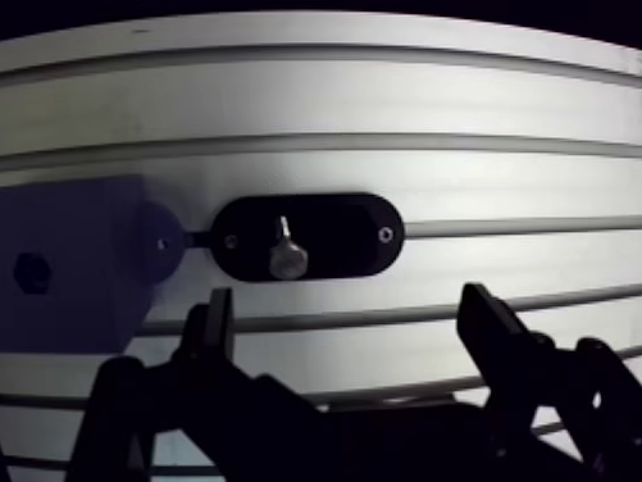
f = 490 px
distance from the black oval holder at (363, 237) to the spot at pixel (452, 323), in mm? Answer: 84
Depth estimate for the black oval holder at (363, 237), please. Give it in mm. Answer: 259
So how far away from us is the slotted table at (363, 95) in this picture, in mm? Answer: 261
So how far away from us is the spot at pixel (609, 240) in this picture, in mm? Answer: 300
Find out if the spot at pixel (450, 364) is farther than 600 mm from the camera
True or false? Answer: false
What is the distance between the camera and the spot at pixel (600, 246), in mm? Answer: 300
